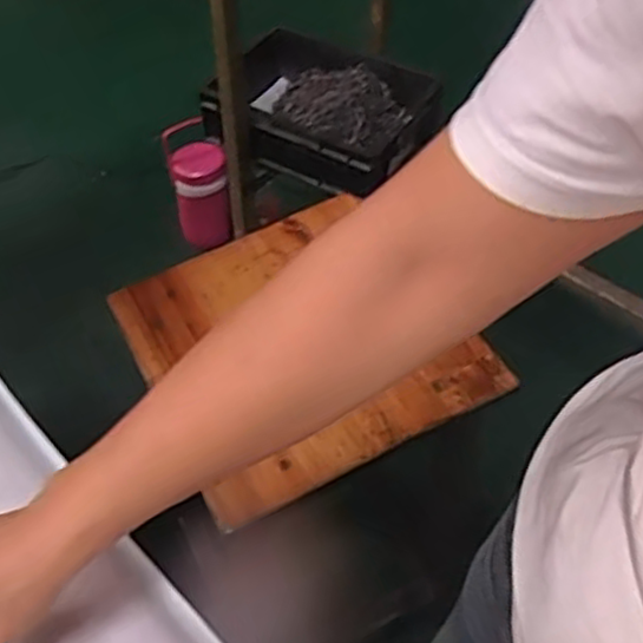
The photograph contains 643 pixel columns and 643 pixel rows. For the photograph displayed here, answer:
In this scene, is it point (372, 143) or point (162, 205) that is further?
point (162, 205)

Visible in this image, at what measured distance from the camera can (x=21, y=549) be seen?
367 millimetres

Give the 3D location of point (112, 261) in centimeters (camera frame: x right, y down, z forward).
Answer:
(-51.2, -14.7, 190.1)

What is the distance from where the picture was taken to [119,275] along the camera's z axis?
1.924 metres

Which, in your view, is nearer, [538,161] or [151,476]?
[538,161]

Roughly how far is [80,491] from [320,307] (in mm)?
142

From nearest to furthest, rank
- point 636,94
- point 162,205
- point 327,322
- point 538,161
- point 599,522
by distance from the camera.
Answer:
1. point 636,94
2. point 538,161
3. point 327,322
4. point 599,522
5. point 162,205

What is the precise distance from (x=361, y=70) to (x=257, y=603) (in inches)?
32.32

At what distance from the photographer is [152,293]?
81.1 centimetres

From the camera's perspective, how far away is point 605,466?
0.408 meters

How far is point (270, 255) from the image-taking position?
851 mm

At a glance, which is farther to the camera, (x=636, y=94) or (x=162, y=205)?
(x=162, y=205)

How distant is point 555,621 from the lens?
0.405 metres

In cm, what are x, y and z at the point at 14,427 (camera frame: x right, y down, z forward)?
(-21.1, 7.3, 53.7)

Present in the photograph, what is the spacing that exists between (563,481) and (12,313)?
5.471 ft

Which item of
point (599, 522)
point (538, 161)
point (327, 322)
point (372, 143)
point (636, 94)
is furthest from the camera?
point (372, 143)

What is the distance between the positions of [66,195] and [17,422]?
138.5cm

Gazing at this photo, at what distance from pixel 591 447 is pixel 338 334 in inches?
6.14

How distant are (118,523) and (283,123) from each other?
97.1cm

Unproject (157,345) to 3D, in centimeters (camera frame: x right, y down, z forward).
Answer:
(-16.1, 2.3, 77.2)

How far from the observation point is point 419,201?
1.133 ft

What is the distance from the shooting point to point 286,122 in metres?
1.253

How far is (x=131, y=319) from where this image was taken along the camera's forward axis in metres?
0.786
